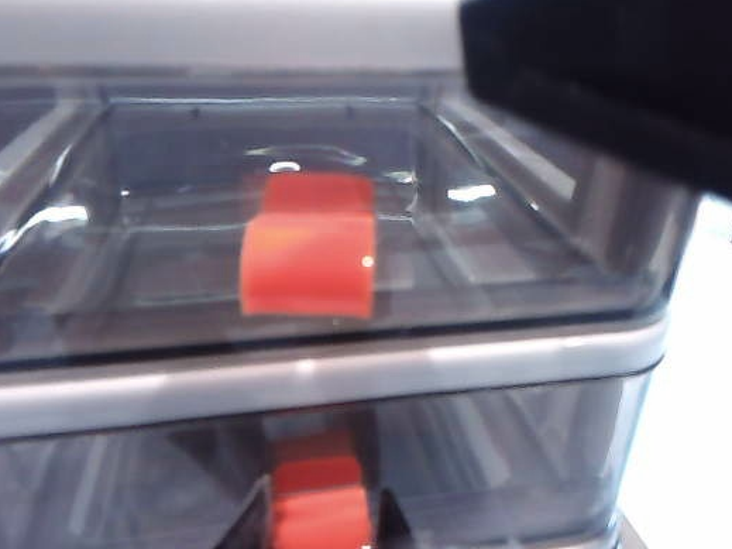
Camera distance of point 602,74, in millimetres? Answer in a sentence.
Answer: From where the picture was taken, point 602,74 is about 59 mm away.
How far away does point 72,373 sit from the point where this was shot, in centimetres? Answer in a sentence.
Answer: The range from the camera to point 72,373 is 9.3 cm.
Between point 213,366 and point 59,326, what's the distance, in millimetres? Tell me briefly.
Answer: Straight-line distance, point 213,366 to point 59,326: 22 mm.
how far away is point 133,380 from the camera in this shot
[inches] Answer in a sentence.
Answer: From the lens, point 133,380 is about 3.7 in away.
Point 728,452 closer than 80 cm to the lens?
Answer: yes
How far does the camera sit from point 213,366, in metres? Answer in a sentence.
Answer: From the viewpoint of this photo, point 213,366 is 0.095 m away.
